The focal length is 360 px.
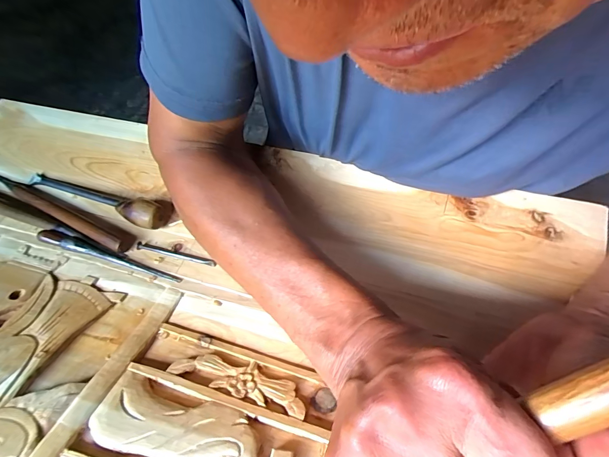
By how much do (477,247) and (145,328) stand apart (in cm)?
29.5

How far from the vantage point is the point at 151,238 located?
14.37 inches

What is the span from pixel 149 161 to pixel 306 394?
1.010 ft

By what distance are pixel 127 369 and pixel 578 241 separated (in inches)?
15.26

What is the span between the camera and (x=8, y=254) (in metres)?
0.362

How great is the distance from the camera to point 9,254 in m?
0.363

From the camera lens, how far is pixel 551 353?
0.711 ft

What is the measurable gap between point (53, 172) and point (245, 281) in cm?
31.9

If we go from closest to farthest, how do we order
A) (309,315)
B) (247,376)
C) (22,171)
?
(309,315)
(247,376)
(22,171)

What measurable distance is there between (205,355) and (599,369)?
0.243 meters

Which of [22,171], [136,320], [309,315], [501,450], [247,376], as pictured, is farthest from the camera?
[22,171]

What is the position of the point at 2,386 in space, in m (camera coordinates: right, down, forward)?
(-0.215, 0.113, 0.257)

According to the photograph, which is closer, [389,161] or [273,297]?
[273,297]

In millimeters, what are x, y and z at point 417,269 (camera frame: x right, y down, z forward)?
(101, 36, 323)

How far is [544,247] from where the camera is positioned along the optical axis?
318mm

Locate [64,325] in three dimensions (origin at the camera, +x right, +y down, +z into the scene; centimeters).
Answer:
(-19.8, 8.0, 29.8)

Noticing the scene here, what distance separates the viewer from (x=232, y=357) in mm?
282

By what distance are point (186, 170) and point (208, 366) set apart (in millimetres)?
153

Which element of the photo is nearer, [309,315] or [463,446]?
[463,446]

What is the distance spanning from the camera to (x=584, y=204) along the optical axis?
1.075ft

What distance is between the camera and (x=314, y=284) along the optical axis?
0.239 m

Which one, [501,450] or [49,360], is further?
[49,360]

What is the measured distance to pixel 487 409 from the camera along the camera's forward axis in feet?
0.438
